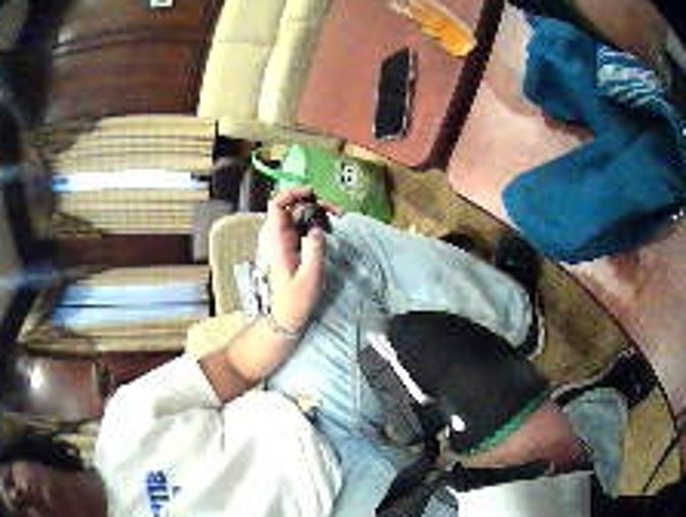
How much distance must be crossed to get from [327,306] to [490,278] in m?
0.297

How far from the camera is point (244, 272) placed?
0.877m

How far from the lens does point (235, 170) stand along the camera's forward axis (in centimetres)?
160.0

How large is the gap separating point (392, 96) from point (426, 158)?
0.432 ft

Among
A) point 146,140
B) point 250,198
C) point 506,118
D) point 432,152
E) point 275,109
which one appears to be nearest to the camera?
point 506,118

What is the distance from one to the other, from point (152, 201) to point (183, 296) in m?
1.457

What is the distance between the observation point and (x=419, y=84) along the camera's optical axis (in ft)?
0.970

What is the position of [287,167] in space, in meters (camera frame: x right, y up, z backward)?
(-0.200, 0.335, -0.829)

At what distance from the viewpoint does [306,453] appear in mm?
289

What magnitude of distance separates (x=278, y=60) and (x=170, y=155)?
245.4 cm

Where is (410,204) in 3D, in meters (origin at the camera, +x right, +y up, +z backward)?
(0.254, 0.205, -0.869)

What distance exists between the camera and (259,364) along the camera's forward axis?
1.185 feet

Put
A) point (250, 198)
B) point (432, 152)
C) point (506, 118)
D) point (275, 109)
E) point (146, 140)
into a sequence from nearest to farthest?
point (506, 118), point (432, 152), point (275, 109), point (250, 198), point (146, 140)

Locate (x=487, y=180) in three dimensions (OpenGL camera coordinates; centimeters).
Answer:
(15.5, 8.6, -22.6)

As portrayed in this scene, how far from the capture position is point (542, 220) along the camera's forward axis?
0.159m

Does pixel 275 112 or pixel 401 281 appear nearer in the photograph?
pixel 401 281

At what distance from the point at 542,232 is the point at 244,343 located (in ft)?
1.401

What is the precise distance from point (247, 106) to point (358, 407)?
1723 millimetres

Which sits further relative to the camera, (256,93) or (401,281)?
(256,93)

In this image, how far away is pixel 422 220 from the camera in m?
0.824

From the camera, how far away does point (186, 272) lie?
335.0 cm

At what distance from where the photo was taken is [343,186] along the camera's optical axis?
2.558 feet
